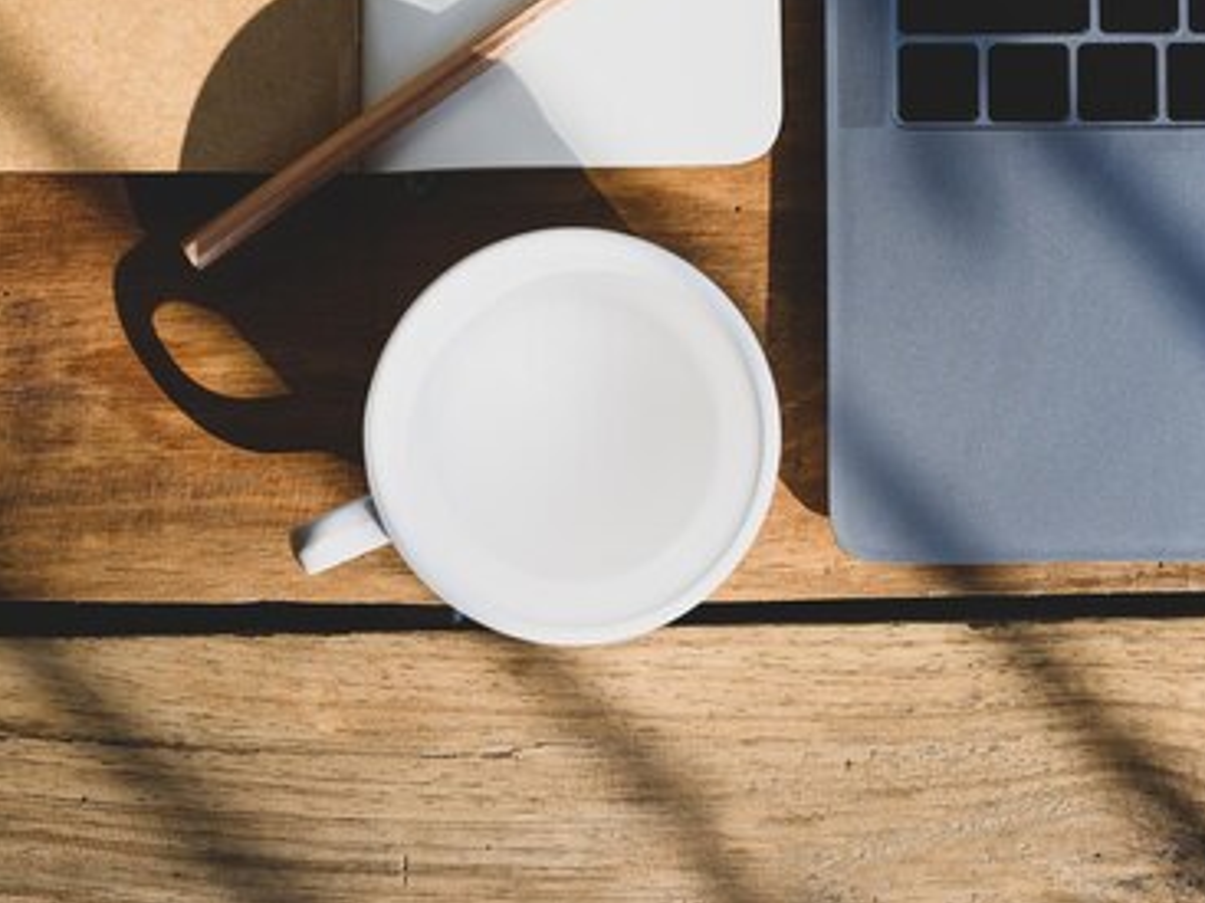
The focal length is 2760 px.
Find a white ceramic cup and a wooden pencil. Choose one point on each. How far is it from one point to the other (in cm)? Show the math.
White ceramic cup: at (566, 441), depth ≈ 58.6 cm
Wooden pencil: at (428, 83), depth ≈ 57.6 cm
Offset in the image plane ≈ 8.0 cm
Depth offset = 58.6 - 57.6 = 1.0 cm
Total distance = √(offset in the image plane² + depth offset²) = √(8.0² + 1.0²) = 8.1 cm
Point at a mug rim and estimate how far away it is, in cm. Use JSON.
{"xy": [710, 566], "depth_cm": 56.2}
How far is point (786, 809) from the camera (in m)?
0.617
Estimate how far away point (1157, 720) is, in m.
0.618
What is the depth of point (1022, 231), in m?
0.584
